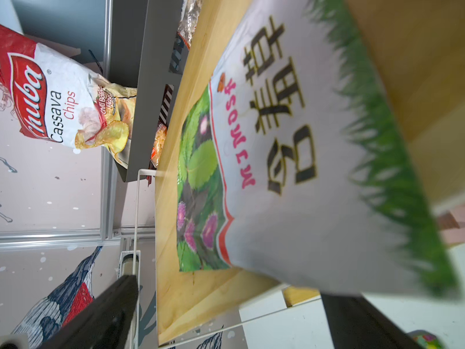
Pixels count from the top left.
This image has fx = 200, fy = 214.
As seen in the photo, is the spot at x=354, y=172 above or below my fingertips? The spot at x=354, y=172 appears above the fingertips in the photo.
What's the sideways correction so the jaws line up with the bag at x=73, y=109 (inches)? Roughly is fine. Maybe 10 in left.
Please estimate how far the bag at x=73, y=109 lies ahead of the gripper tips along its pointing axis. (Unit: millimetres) 247 mm along the approach axis.
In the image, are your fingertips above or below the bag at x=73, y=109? In the image, the fingertips are below the bag at x=73, y=109.
